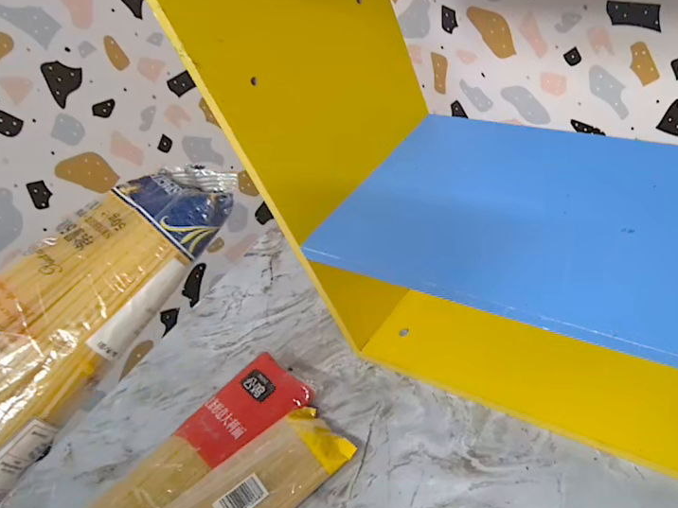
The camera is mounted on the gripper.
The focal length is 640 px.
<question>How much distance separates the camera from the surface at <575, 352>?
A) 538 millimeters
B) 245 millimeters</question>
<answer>A) 538 millimeters</answer>
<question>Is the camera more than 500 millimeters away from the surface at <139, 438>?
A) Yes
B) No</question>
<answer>A) Yes</answer>
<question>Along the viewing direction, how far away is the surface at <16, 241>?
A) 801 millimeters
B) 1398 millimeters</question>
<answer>A) 801 millimeters</answer>
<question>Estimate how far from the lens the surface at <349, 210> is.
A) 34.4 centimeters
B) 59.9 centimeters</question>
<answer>B) 59.9 centimeters</answer>
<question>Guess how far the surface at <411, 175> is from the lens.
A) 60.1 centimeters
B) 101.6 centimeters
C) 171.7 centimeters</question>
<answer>A) 60.1 centimeters</answer>
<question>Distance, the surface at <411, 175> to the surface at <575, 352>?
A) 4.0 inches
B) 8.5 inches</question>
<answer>B) 8.5 inches</answer>
